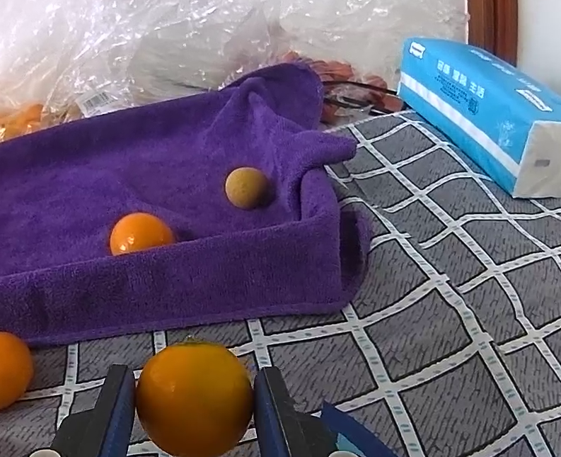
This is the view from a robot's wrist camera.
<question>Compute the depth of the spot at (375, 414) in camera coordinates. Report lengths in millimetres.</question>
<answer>It's roughly 145mm from the lens.</answer>
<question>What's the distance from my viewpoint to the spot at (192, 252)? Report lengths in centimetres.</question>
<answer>It's roughly 17.5cm from the lens.</answer>
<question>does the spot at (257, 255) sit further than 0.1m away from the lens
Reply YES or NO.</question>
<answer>YES</answer>
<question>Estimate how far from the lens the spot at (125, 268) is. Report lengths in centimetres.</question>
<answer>Looks like 17.2cm.</answer>
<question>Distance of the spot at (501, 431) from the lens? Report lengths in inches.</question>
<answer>Maybe 5.0in.</answer>
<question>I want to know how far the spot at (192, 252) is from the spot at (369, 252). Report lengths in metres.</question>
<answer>They're about 0.088m apart.</answer>
